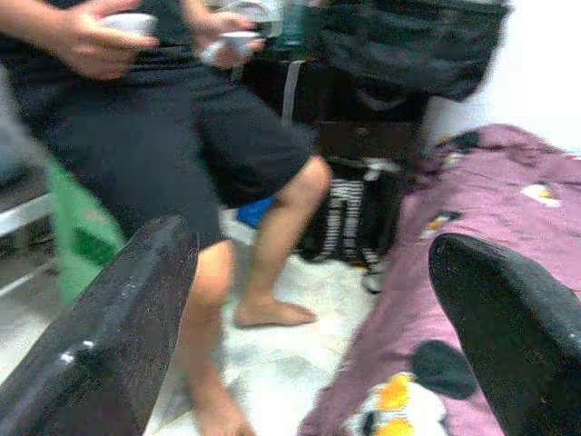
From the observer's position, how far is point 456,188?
39.41 inches

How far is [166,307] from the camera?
3.09 inches

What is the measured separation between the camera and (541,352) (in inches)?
2.42

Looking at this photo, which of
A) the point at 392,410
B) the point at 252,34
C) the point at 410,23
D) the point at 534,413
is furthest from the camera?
the point at 410,23

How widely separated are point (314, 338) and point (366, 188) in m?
0.478

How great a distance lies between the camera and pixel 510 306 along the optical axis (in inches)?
2.73

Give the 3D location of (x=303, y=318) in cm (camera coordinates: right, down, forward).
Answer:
(2.9, 28.3, 104.8)

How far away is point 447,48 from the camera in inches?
34.04

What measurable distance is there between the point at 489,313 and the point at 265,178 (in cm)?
73.6

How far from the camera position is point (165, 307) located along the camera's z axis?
0.078 m

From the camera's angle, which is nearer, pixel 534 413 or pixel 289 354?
pixel 534 413

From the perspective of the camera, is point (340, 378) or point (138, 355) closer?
point (138, 355)

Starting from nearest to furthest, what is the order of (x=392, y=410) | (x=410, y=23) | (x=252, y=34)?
(x=392, y=410) < (x=252, y=34) < (x=410, y=23)

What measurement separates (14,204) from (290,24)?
91.3 cm

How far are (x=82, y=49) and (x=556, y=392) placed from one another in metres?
0.581

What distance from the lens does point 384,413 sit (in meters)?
0.487

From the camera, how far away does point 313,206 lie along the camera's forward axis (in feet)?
2.885

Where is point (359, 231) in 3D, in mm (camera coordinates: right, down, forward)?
(218, 39, 1208)

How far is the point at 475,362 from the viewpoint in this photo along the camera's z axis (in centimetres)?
8.2

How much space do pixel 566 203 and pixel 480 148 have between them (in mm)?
319

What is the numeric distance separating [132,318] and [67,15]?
0.558 m

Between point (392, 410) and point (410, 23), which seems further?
point (410, 23)

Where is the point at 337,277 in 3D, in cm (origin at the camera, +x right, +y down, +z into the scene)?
(14.7, 19.6, 123.9)
